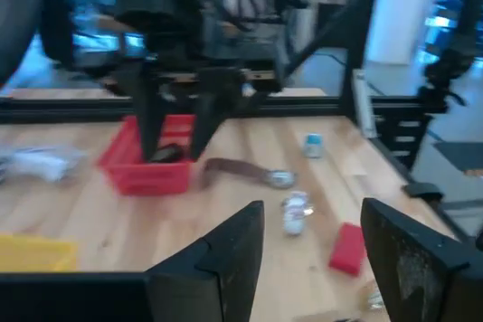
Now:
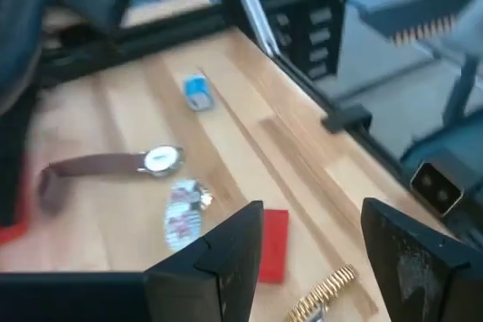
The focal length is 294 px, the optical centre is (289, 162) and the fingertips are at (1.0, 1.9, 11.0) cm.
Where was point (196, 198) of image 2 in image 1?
[302, 208]
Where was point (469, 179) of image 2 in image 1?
out of view
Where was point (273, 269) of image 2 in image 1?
[354, 262]
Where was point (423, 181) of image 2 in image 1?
out of view
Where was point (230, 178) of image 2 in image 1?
[326, 202]
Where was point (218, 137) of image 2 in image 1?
[321, 176]
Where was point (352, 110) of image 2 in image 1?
[426, 185]
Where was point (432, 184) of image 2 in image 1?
out of view
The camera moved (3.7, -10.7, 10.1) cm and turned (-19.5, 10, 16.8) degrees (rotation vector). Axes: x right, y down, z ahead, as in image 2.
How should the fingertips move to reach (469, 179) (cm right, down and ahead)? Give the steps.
Same point in image 1: out of view, so can't triangulate
Depth by eye: about 23.6 cm
Right of the camera: about 14.6 cm
Down from the camera: about 1.4 cm
Offset = (right, down, depth) - fingertips = (14.6, 1.4, 23.6) - (1.0, 1.9, 11.0) = (13.6, -0.5, 12.6) cm
Between the fingers? no
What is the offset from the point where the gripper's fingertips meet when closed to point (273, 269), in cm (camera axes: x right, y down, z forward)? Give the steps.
Same point in image 1: (354, 262)
Lens distortion: small
With the camera's turn undone = (354, 262) rotated by (19.5, -10, -16.8) degrees = (310, 144)
Disparity in y = 144 - 269 = -125 px
Pixels from centre = 144 - 162 = -18 px
Depth = (focal length * move down - pixels from centre * move ahead) / disparity = (294 * (-10.7) - (-18) * 10.1) / (-125) = (-3145.8 - (-181.8)) / (-125) = -2964 / (-125) = 23.7 cm
Right of the camera = (x - centre x) * depth / focal length = (273 - 289) * 23.7 / 294 = -1.3 cm
Down from the camera = (y - centre y) * depth / focal length = (269 - 162) * 23.7 / 294 = 8.6 cm
Offset = (right, down, depth) - fingertips = (-1.3, 8.6, 23.7) - (1.0, 1.9, 11.0) = (-2.3, 6.7, 12.7) cm
Between the fingers? no
